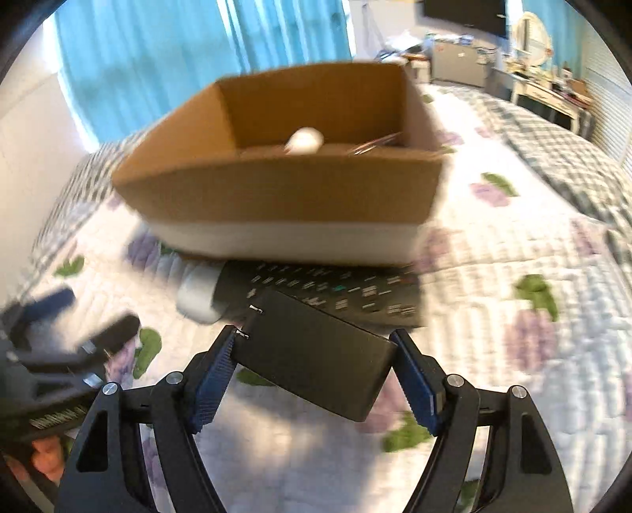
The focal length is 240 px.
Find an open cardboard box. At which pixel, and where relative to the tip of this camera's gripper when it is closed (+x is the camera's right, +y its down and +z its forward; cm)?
(284, 189), offset (-1.7, -7.6, -0.9)

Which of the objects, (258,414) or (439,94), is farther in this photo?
(439,94)

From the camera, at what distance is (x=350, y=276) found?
16.7 cm

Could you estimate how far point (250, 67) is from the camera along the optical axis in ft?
5.046

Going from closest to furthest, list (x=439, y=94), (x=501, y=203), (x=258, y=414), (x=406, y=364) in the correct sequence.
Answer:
(x=406, y=364)
(x=258, y=414)
(x=501, y=203)
(x=439, y=94)

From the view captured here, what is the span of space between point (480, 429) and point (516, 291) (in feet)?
0.321

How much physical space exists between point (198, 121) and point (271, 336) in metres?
0.240

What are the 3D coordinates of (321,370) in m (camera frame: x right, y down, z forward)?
(0.002, 0.043, 0.094)

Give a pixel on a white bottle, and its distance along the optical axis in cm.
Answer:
(304, 142), 22.8 cm

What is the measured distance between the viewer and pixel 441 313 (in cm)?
14.6

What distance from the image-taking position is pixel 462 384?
65 millimetres

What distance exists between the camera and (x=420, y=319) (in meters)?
0.146

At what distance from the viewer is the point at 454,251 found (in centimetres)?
16.1

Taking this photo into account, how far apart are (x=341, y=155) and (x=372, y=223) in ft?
0.156

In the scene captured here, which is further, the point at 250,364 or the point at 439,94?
the point at 439,94

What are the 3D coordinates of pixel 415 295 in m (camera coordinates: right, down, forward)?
(0.067, 0.020, 0.152)

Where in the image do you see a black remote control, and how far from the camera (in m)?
(336,294), 0.160 m

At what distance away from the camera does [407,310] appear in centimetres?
14.8

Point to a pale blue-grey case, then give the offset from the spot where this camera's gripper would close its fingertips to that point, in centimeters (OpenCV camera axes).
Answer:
[197, 291], offset (-9.9, -1.5, 5.4)

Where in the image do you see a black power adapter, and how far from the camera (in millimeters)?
(316, 357), 96 millimeters

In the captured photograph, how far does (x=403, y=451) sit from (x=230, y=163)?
0.622 ft

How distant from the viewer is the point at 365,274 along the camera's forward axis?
0.167m
